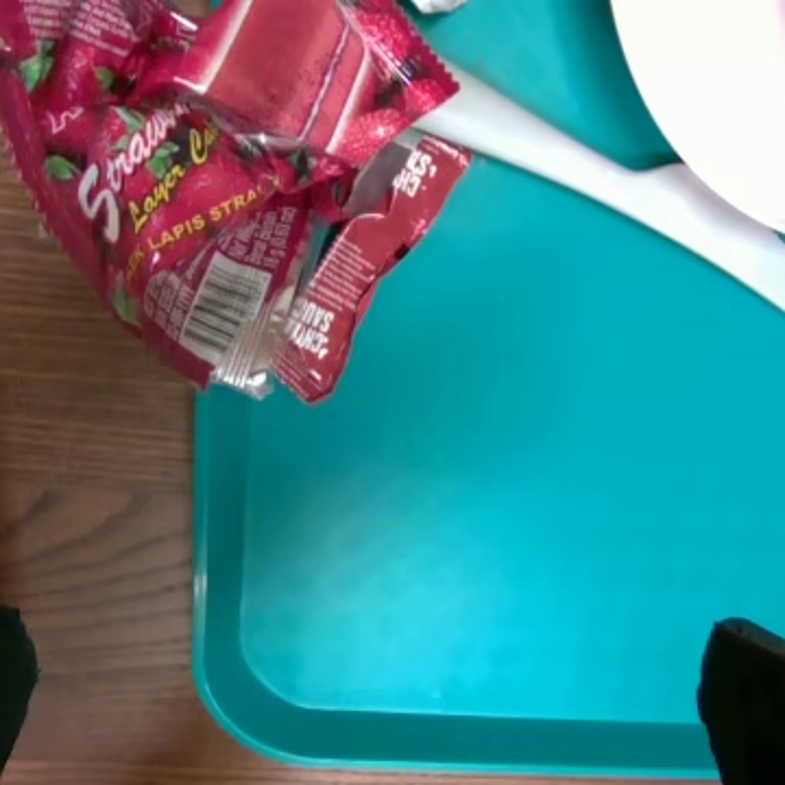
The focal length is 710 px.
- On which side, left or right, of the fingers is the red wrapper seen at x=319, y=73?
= left
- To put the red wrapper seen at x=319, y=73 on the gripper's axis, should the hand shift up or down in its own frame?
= up
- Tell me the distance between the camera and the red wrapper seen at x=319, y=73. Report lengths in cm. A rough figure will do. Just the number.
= 18
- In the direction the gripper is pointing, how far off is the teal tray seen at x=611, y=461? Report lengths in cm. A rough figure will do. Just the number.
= 14
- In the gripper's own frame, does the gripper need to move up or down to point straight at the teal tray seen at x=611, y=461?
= down
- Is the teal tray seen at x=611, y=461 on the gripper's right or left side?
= right
